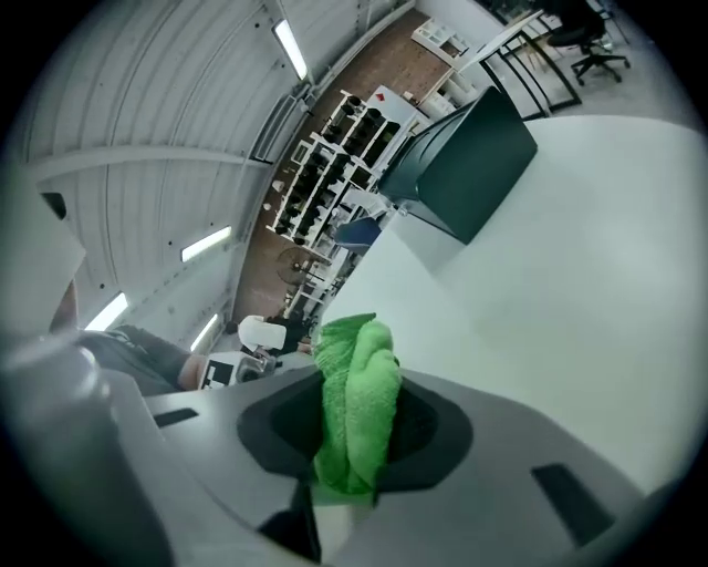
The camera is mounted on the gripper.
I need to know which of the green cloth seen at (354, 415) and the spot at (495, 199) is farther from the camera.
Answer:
the spot at (495, 199)
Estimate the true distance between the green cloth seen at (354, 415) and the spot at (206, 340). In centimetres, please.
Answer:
Around 630.1 cm, point to point.
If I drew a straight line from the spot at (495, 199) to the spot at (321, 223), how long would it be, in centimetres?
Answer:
Best guess: 345.8 cm.
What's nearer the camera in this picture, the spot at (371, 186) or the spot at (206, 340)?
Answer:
The spot at (371, 186), it seems.
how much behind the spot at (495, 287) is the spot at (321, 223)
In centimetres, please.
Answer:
314.6 cm.
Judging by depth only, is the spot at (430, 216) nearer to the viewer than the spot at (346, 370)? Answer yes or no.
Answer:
no
